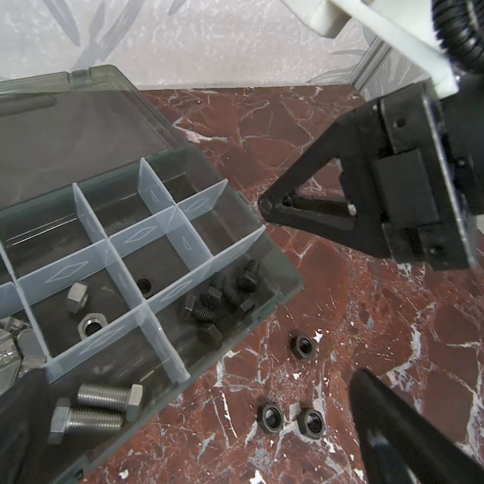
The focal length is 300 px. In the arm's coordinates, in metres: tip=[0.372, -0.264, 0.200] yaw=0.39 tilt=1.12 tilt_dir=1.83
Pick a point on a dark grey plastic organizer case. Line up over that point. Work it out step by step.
Dark grey plastic organizer case: at (32, 185)
Spot straight below the gripper: (147, 426)
Offset right in the picture: about -0.141 m
Offset up in the picture: about 0.208 m
Picture right, in the arm's axes = (cos(yaw), sin(yaw)) = (cos(0.39), sin(0.39)) = (0.925, 0.380)
Picture up, in the arm's axes = (-sin(yaw), cos(yaw)) = (-0.380, 0.925)
Move = offset right * picture right + offset up * picture up = -0.141 * (0.925, 0.380) + 0.208 * (-0.380, 0.925) = (-0.209, 0.139) m
New position = tip + move = (0.372, -0.264) + (-0.209, 0.139) = (0.163, -0.125) m
Distance to move = sqrt((-0.209)^2 + 0.139^2) = 0.251 m
Lined up before the move (within 0.02 m)? 0.251 >= 0.02, so no
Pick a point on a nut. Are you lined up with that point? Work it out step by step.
Nut: at (311, 424)
Spot straight below the gripper: (147, 426)
Offset right in the picture: about 0.155 m
Offset up in the picture: about 0.004 m
Picture right, in the arm's axes = (cos(yaw), sin(yaw)) = (cos(0.39), sin(0.39)) = (0.925, 0.380)
Picture up, in the arm's axes = (-sin(yaw), cos(yaw)) = (-0.380, 0.925)
Move = offset right * picture right + offset up * picture up = 0.155 * (0.925, 0.380) + 0.004 * (-0.380, 0.925) = (0.142, 0.063) m
New position = tip + move = (0.372, -0.264) + (0.142, 0.063) = (0.514, -0.201) m
Distance to move = sqrt(0.142^2 + 0.063^2) = 0.155 m
Lined up (within 0.02 m)? 0.155 >= 0.02, so no
